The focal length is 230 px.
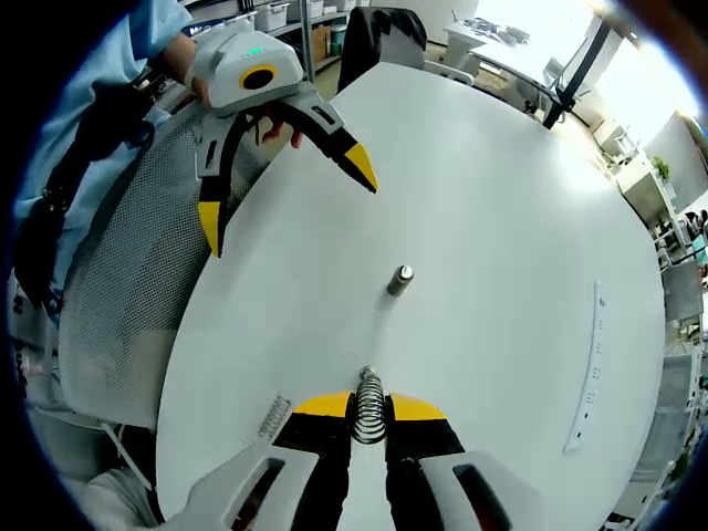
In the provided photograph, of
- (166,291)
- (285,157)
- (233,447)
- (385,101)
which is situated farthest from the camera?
(385,101)

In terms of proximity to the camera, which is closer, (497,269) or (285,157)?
(497,269)

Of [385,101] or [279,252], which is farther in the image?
[385,101]

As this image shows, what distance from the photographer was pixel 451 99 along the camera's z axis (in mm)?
377

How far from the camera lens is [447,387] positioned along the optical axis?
22.1 centimetres

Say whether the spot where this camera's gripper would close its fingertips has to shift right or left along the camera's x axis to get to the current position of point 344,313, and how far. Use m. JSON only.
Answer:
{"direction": "left", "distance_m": 0.024}

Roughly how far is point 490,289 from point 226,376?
0.320 m

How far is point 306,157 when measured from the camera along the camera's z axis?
0.298 metres

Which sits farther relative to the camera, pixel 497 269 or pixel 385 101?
pixel 385 101

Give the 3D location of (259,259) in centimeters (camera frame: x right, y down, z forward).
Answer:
(-12.1, -2.8, 25.2)

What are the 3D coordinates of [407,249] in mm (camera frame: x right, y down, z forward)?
(49, -39, 262)

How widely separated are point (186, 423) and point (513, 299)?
439 mm

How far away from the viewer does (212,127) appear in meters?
0.139

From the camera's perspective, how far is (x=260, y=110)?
0.531 ft

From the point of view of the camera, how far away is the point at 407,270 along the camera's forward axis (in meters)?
0.194

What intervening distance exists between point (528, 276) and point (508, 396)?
15.8 centimetres

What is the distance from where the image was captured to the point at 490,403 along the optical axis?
21.6 centimetres

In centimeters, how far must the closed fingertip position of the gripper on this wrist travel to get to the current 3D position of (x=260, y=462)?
8.4

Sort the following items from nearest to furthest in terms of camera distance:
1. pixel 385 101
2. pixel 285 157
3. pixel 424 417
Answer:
1. pixel 424 417
2. pixel 285 157
3. pixel 385 101

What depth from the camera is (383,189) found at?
0.936 ft

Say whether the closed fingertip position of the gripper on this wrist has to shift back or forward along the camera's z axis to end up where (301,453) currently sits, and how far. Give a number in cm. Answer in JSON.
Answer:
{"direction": "back", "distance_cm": 6.9}

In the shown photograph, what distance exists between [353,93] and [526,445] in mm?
656

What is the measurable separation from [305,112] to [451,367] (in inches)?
11.38

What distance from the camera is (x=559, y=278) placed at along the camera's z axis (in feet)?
0.866

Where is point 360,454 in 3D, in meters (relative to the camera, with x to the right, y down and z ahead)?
(-0.005, 0.177, 0.198)

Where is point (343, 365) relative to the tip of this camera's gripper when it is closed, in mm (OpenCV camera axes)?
(-25, 20, 99)

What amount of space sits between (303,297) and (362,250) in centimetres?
8.2
